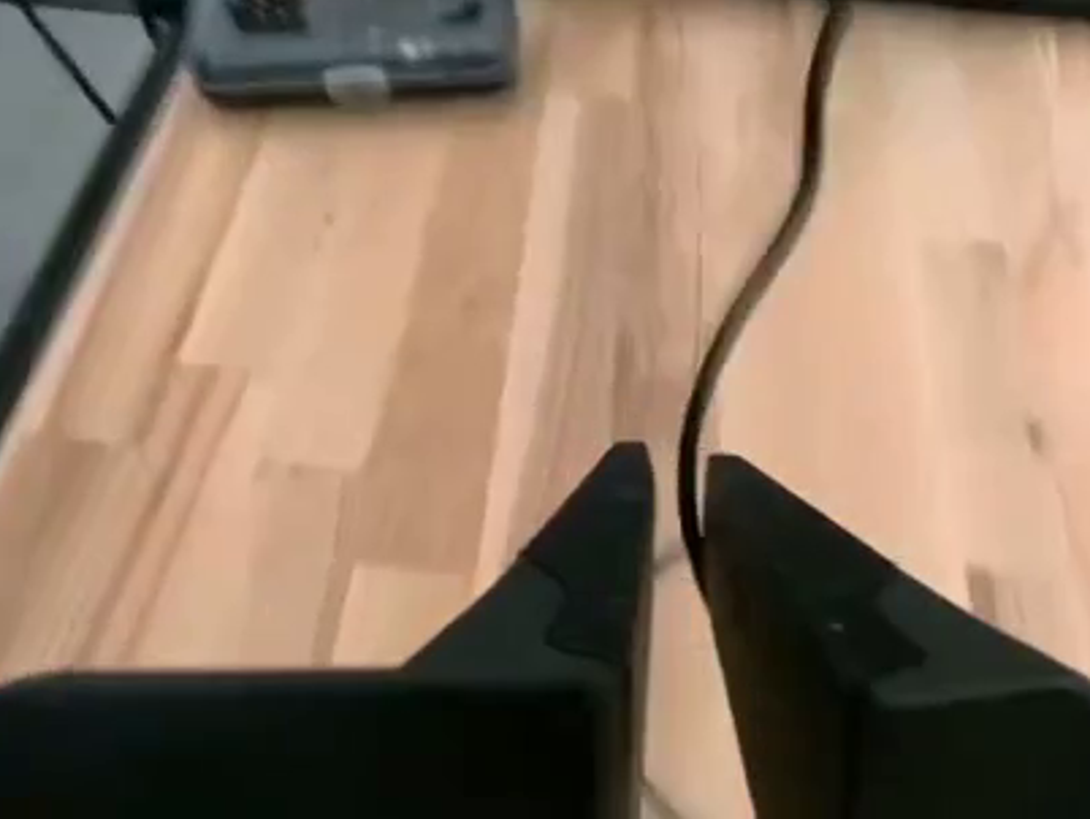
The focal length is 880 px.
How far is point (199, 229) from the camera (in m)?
0.38
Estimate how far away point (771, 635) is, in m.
0.08
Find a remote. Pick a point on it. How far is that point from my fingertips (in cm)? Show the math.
Where the fingertips would meet: at (683, 485), depth ≈ 10.9 cm
Remote: at (361, 36), depth ≈ 41.5 cm
Ahead = object depth - fingertip depth = 41.5 - 10.9 = 30.6 cm
Right of the fingertips ≈ -12.2 cm
Down from the fingertips ≈ -16.0 cm
Distance = √(ahead² + right² + down²) = √(30.6² + (-12.2)² + (-16.0)²) = 36.6 cm
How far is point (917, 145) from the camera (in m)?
0.44
